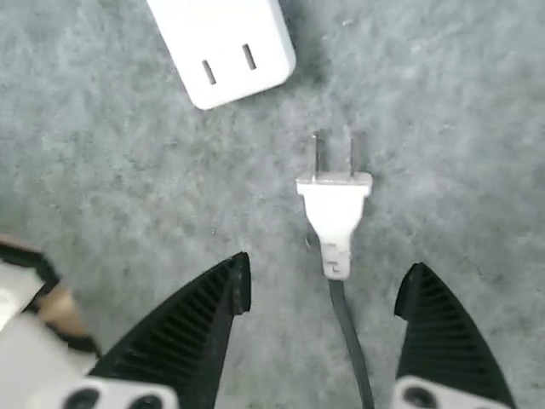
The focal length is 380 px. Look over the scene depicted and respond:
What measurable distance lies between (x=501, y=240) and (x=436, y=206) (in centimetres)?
2.7

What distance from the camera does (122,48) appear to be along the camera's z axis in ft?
0.393

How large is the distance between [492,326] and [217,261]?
113 mm

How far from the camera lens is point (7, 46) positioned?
12.4cm

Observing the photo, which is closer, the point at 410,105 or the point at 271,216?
the point at 410,105

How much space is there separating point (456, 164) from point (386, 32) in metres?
0.047

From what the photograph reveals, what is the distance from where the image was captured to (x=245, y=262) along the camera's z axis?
0.400 feet

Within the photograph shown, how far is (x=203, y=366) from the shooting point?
8.8 centimetres

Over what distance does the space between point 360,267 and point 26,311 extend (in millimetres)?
156

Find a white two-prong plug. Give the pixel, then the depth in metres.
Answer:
(334, 200), 0.127 metres

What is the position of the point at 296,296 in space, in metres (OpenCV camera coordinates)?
(0.007, 0.038, 0.159)

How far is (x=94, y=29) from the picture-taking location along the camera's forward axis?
11.8 cm

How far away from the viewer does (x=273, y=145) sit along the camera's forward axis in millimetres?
128

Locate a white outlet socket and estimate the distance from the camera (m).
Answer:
(226, 43), 0.097 m

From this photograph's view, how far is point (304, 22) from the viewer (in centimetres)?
11.0

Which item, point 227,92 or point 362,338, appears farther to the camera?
point 362,338

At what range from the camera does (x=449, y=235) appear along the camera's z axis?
13.6 cm

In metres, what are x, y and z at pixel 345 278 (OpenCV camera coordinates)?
(0.026, 0.029, 0.151)

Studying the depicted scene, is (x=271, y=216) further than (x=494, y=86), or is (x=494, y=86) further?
(x=271, y=216)
